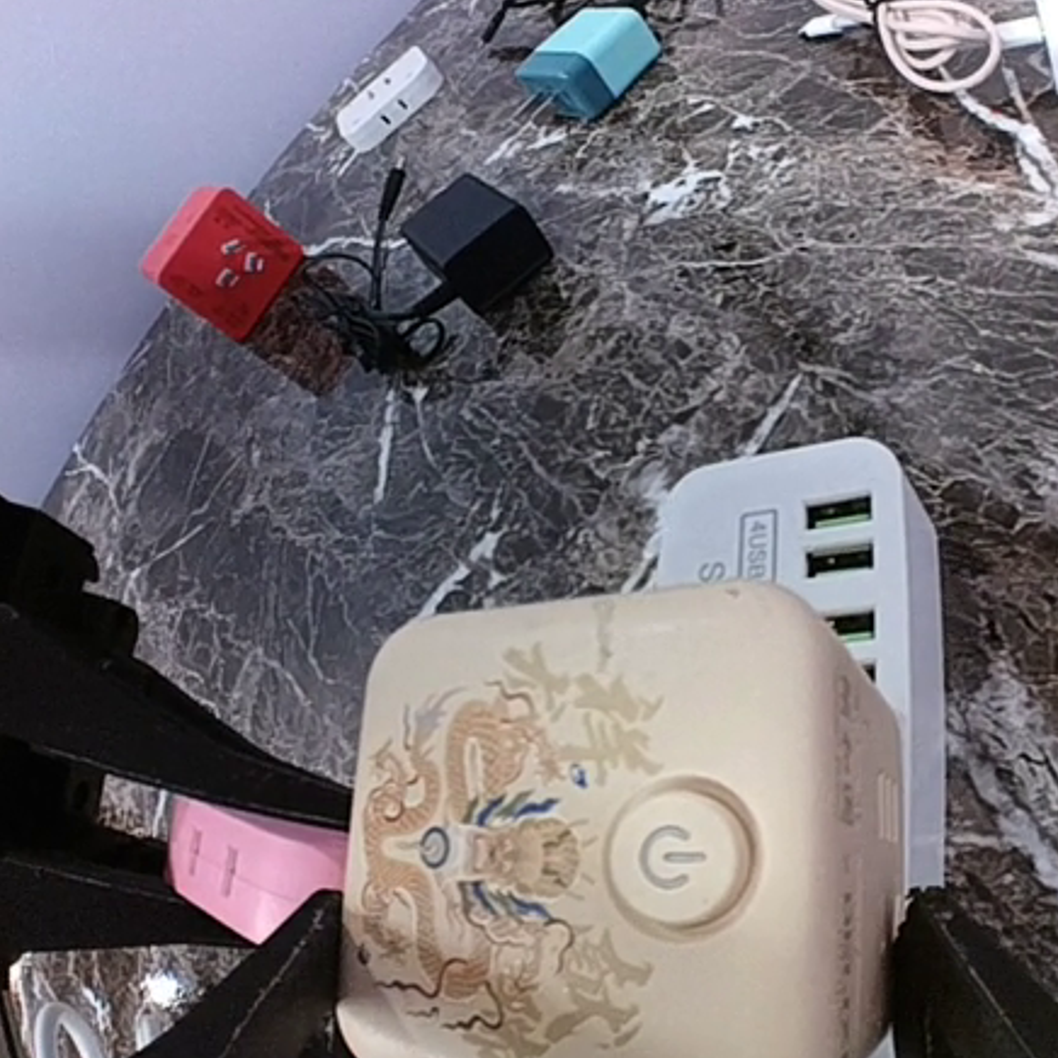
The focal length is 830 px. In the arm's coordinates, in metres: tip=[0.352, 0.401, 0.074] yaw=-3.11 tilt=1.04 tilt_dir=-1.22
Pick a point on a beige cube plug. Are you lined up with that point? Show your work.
Beige cube plug: at (622, 882)
Going straight down, the gripper lands at: (633, 942)
Offset right in the image ≈ 0.013 m
Offset up in the image ≈ 0.006 m
Image right, in the arm's axes = (cos(yaw), sin(yaw)) = (cos(-3.11), sin(-3.11)) = (-1.000, -0.032)
Image up, in the arm's axes = (-sin(yaw), cos(yaw)) = (0.032, -1.000)
Move = offset right × image right + offset up × image up = 0.013 × (-1.000, -0.032) + 0.006 × (0.032, -1.000) = (-0.013, -0.006) m
New position = tip + move = (0.352, 0.401) + (-0.013, -0.006) = (0.339, 0.395) m
Distance to move = √((-0.013)² + (-0.006)²) = 0.014 m
Lined up (within 0.02 m)? 0.014 < 0.02, so yes
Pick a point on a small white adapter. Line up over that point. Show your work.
Small white adapter: at (401, 90)
Going straight down, the gripper lands at: (633, 942)
Offset right in the image ≈ -0.168 m
Offset up in the image ≈ 0.400 m
Image right, in the arm's axes = (cos(yaw), sin(yaw)) = (cos(-3.11), sin(-3.11)) = (-1.000, -0.032)
Image up, in the arm's axes = (-sin(yaw), cos(yaw)) = (0.032, -1.000)
Move = offset right × image right + offset up × image up = -0.168 × (-1.000, -0.032) + 0.400 × (0.032, -1.000) = (0.181, -0.395) m
New position = tip + move = (0.352, 0.401) + (0.181, -0.395) = (0.533, 0.006) m
Distance to move = √(0.181² + (-0.395)²) = 0.434 m
Lined up before the move (within 0.02 m)? 0.434 ≥ 0.02, so no
